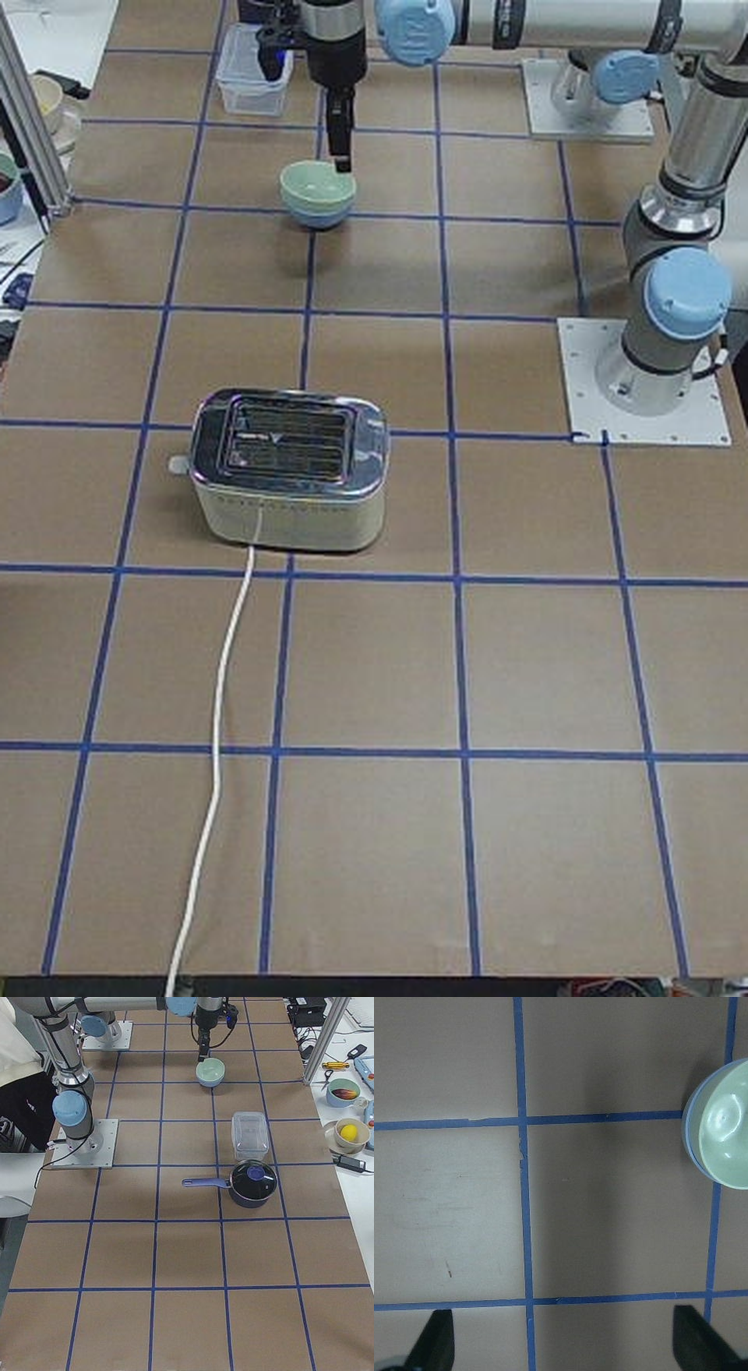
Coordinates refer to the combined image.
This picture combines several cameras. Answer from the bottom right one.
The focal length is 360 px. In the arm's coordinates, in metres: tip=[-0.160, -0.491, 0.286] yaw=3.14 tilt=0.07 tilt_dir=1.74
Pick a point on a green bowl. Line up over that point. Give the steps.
Green bowl: pixel (741, 1125)
Spot straight below the gripper: (541, 1189)
Error right in the image ≈ 0.236 m
Error up in the image ≈ 0.074 m
Image right, in the arm's axes = (cos(yaw), sin(yaw)) = (cos(3.14), sin(3.14)) = (-1.000, 0.002)
Image up, in the arm's axes = (-sin(yaw), cos(yaw)) = (-0.002, -1.000)
Move = error right × image right + error up × image up = 0.236 × (-1.000, 0.002) + 0.074 × (-0.002, -1.000) = (-0.236, -0.074) m
Target = tip + move = (-0.160, -0.491) + (-0.236, -0.074) = (-0.396, -0.565) m
Distance to move = √((-0.236)² + (-0.074)²) = 0.247 m
Lined up to begin with (within 0.02 m)? 0.247 ≥ 0.02, so no
